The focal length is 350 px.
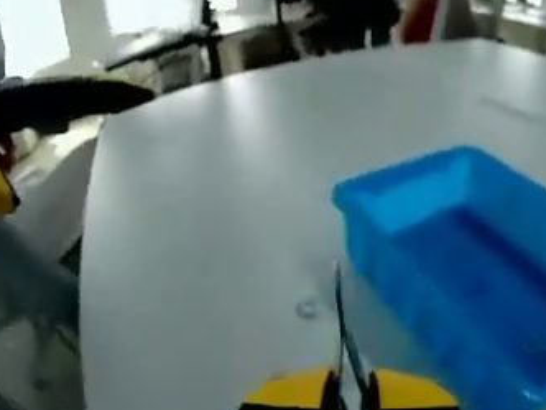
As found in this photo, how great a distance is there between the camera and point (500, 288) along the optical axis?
183 millimetres

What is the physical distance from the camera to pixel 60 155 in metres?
2.851

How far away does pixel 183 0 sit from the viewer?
793 millimetres

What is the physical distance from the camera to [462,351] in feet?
0.423

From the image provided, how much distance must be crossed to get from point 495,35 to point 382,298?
6.094ft

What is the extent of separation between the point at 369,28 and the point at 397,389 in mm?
2247

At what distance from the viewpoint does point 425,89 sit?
520 millimetres

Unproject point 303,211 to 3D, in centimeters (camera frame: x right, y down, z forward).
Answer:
(2.6, 0.6, 29.3)

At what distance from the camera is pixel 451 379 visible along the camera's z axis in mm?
145

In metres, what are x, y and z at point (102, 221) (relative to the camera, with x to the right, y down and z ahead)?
(-0.180, 0.017, 0.335)

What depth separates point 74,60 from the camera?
3.386 m

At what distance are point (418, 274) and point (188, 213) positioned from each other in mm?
226

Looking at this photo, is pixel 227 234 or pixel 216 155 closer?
pixel 227 234

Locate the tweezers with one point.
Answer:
(347,346)

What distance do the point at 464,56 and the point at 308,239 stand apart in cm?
74.7

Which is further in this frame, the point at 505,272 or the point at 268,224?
the point at 268,224

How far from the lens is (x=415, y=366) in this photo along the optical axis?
160 millimetres

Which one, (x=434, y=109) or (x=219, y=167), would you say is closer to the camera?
(x=219, y=167)
